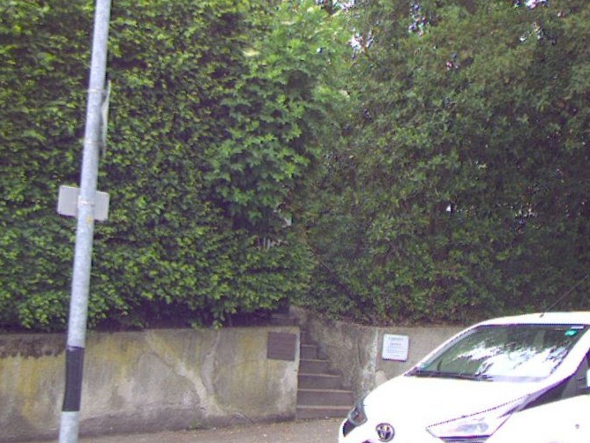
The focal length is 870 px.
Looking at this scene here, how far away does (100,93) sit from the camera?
27.6 ft

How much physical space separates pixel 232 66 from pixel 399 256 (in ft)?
11.7

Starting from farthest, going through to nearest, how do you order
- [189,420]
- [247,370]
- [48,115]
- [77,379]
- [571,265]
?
[571,265], [247,370], [189,420], [77,379], [48,115]

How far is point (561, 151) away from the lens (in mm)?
13359

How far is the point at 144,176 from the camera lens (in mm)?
8712

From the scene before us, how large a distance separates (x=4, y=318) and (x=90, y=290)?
892 mm

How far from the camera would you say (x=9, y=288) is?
26.1 feet

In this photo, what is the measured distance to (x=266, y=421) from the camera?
936cm

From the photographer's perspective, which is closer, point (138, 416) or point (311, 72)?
point (138, 416)

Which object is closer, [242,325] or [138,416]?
[138,416]

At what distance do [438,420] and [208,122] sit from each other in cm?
451

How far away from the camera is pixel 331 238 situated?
1269 cm

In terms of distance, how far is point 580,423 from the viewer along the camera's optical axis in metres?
5.91

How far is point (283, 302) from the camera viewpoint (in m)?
12.4

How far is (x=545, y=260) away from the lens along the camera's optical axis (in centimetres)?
1288

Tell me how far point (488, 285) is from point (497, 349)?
218 inches

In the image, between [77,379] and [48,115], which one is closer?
[48,115]

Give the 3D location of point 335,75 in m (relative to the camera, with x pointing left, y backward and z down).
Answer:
(-0.51, -12.18, -1.91)

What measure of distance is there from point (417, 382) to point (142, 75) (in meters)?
4.38

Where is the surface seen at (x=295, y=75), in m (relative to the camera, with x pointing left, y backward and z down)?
(0.03, -9.75, -1.54)

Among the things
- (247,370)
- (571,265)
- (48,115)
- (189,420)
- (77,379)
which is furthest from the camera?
(571,265)

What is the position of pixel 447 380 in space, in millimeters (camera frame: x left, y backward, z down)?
(-994, -5870, 1022)

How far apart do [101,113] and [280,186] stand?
93.2 inches
